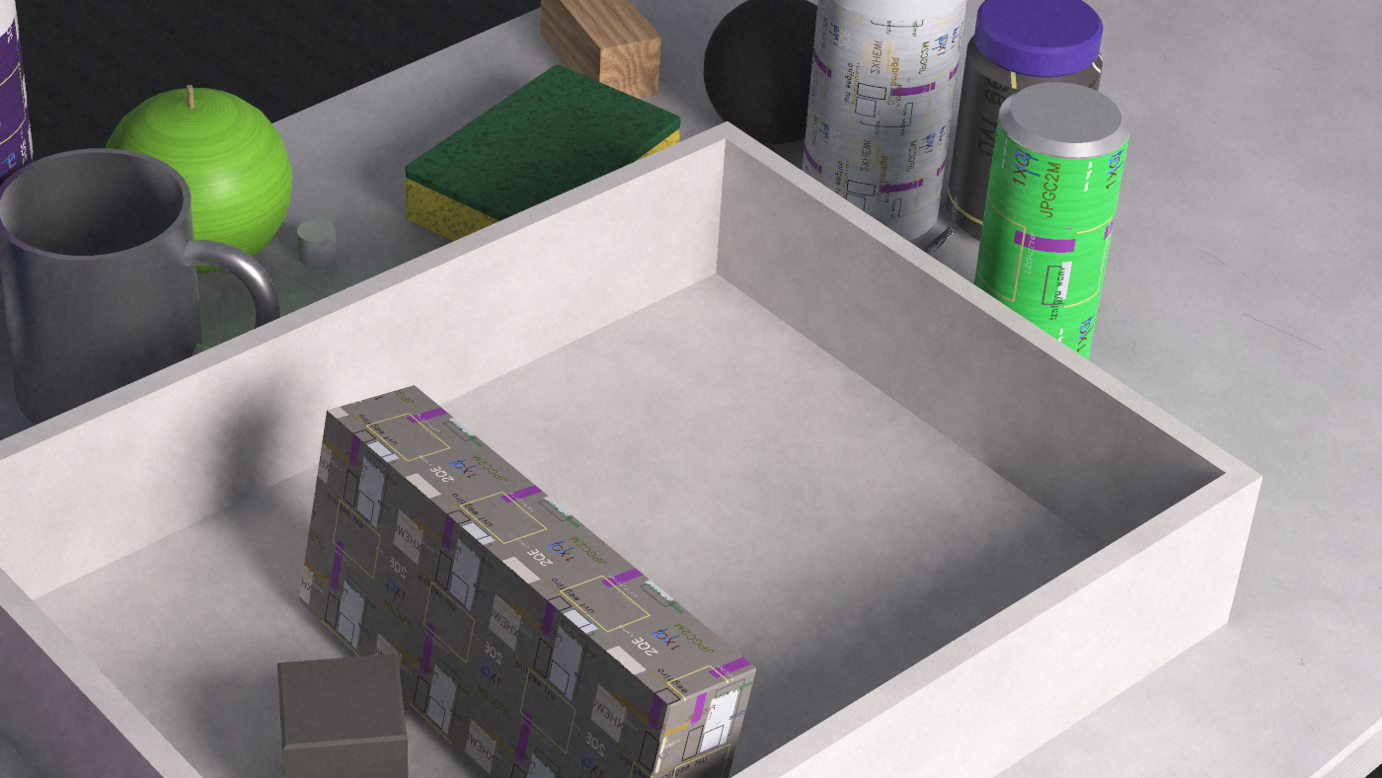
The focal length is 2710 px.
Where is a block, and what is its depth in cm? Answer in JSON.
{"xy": [343, 718], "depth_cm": 92.9}
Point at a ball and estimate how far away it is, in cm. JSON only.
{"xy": [763, 68], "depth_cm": 125.5}
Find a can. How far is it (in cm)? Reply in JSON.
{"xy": [1052, 206], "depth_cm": 108.6}
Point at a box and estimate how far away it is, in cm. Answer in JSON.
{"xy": [508, 608], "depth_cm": 92.4}
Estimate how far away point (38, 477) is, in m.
0.996
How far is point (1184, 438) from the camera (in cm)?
102.4
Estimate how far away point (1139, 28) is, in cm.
140.6
